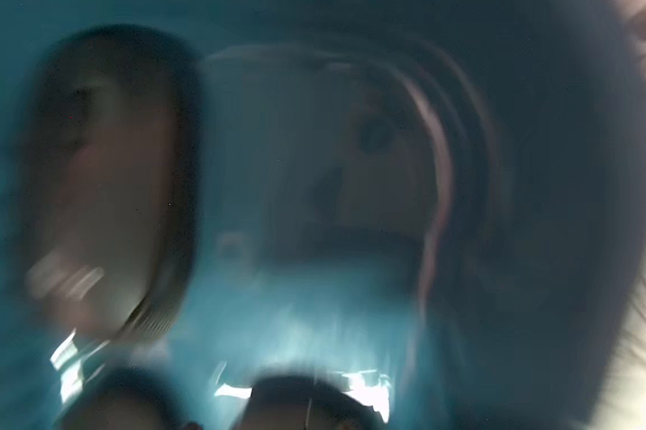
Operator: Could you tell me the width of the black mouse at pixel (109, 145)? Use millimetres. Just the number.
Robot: 56
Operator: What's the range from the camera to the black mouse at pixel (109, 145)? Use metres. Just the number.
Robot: 0.112
